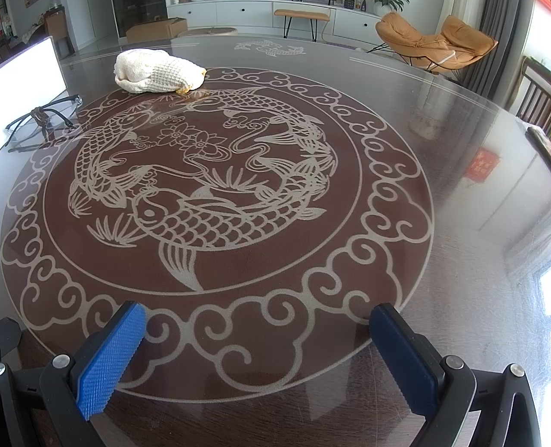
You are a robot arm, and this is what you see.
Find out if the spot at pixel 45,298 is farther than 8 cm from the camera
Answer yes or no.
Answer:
Yes.
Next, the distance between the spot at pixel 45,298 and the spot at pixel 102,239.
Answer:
5.1 cm.
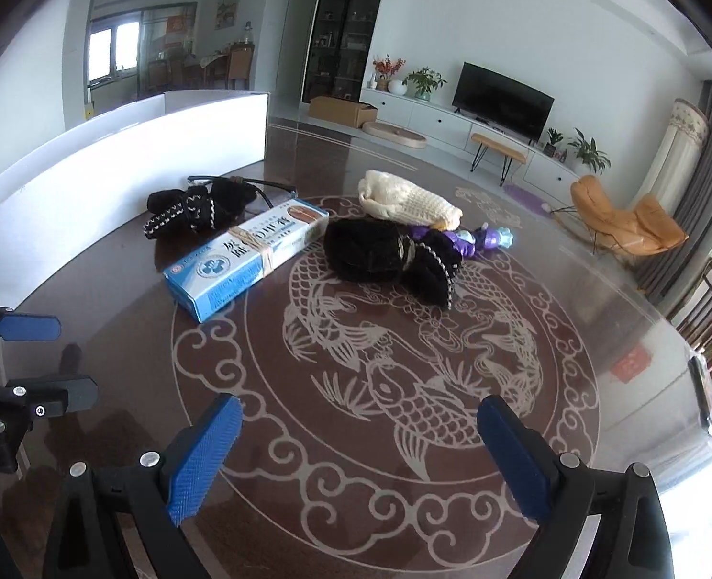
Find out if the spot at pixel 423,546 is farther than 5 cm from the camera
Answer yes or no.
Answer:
Yes.
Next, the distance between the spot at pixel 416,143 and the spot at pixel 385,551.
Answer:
266.9 cm.
